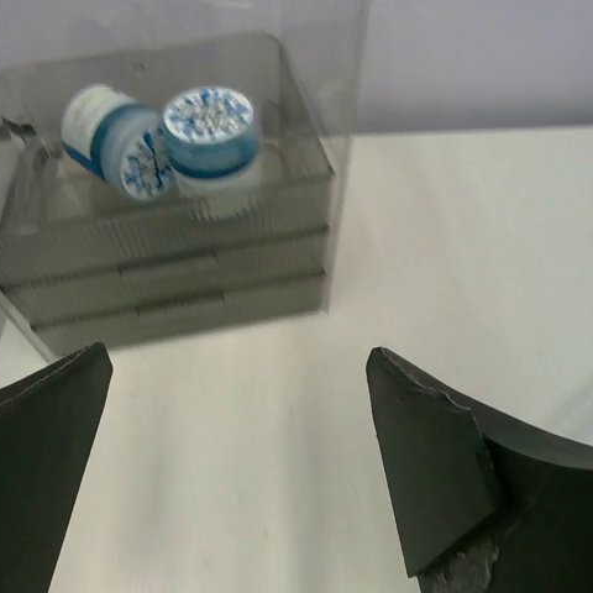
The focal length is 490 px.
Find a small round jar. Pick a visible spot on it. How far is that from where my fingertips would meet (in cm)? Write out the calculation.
Where the fingertips would meet: at (238, 357), depth ≈ 14.9 cm
Small round jar: at (114, 135), depth ≈ 34.4 cm
Forward = object depth - fingertip depth = 34.4 - 14.9 = 19.5 cm
Right of the fingertips ≈ -9.7 cm
Down from the fingertips ≈ -13.7 cm
Distance = √(forward² + right² + down²) = √(19.5² + (-9.7)² + (-13.7)²) = 25.7 cm
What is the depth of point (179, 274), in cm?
36.2
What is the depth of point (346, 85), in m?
0.55
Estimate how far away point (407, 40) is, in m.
0.51
